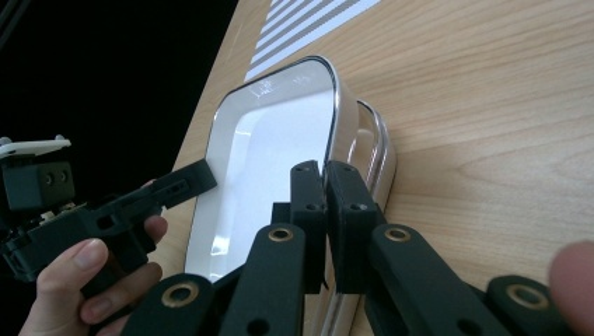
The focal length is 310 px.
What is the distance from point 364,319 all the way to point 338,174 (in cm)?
6.3

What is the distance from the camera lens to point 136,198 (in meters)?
0.195

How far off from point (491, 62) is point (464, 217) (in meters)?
0.069

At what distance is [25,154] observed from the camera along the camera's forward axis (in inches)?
7.95

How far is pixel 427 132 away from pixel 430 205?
36 millimetres

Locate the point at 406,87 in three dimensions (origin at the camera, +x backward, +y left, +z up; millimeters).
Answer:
(-163, -60, 44)

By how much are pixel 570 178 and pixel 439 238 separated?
47 millimetres

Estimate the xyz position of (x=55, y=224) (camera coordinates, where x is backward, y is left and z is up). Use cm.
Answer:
(-17.1, 13.6, -3.2)

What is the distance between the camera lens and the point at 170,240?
0.386 m

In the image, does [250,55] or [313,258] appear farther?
[250,55]

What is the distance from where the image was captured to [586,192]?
0.092m

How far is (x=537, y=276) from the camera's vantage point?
9.4 cm

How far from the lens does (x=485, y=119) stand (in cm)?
12.4

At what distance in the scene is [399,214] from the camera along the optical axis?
0.454 ft

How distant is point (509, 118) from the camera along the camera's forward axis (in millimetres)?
116

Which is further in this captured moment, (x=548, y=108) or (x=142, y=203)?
(x=142, y=203)

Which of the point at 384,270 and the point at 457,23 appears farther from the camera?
the point at 457,23

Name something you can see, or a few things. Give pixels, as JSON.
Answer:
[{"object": "wire handle", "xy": [378, 144]}]
